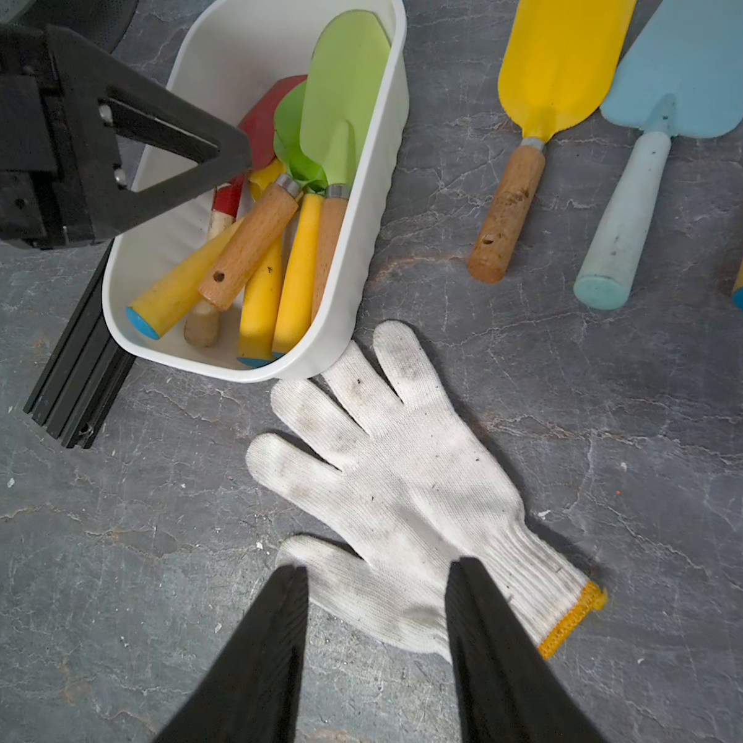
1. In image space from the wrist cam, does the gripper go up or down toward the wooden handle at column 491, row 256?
up
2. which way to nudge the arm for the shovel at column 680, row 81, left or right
right
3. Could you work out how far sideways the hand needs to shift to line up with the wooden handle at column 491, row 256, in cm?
6.2 centimeters to the right
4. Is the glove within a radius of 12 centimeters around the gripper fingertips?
nope
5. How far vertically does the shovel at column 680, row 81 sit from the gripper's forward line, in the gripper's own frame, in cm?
11.5 centimeters up
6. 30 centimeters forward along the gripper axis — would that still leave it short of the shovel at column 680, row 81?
nope
